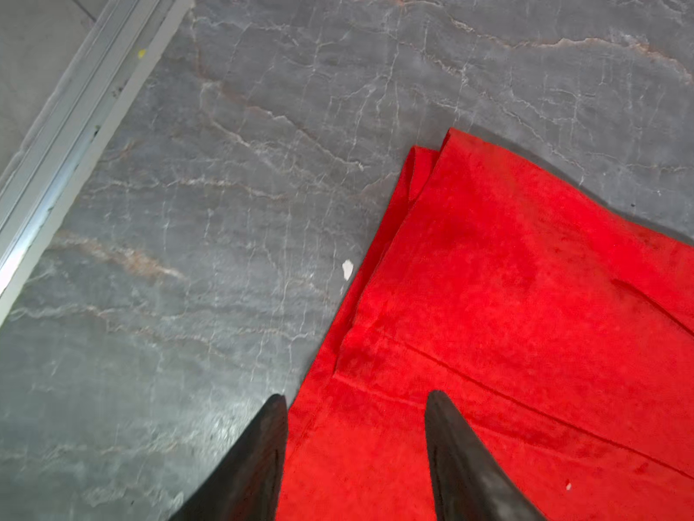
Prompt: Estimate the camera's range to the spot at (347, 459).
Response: The z-distance from the camera to the spot at (347, 459) is 16.8 centimeters.

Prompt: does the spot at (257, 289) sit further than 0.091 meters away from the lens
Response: yes

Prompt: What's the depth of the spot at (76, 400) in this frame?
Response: Relative to the camera, the spot at (76, 400) sits at a depth of 16.5 centimeters.

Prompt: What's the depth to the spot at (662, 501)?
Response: The spot at (662, 501) sits 17.3 centimeters from the camera.

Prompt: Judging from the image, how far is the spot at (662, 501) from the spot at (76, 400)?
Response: Between the spot at (662, 501) and the spot at (76, 400), the distance is 34.0 centimeters.

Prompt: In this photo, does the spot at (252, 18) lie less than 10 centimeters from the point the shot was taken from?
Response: no

